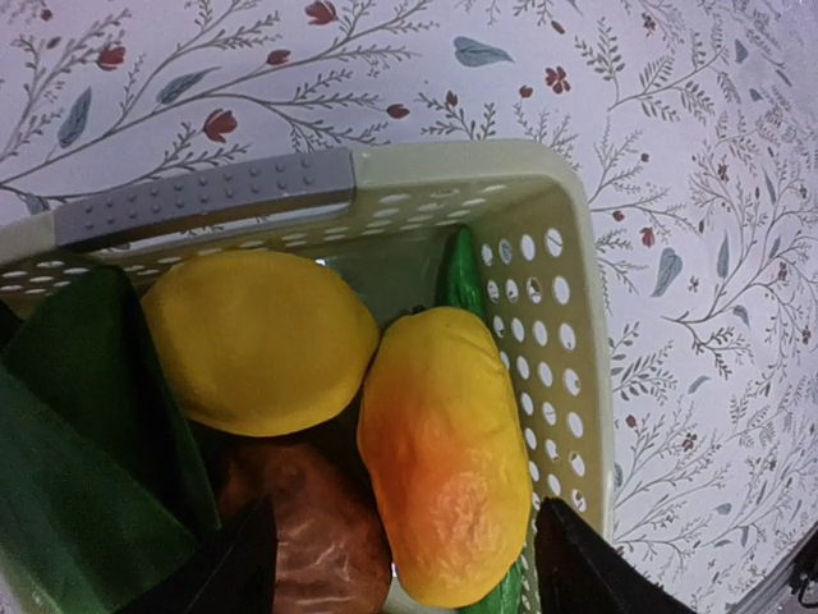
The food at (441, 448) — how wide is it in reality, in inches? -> Best guess: 2.0 in.
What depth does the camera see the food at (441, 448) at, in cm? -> About 12.5 cm from the camera.
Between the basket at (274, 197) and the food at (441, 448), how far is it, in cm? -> Straight line: 8.4 cm.
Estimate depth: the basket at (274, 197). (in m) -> Its depth is about 0.097 m.
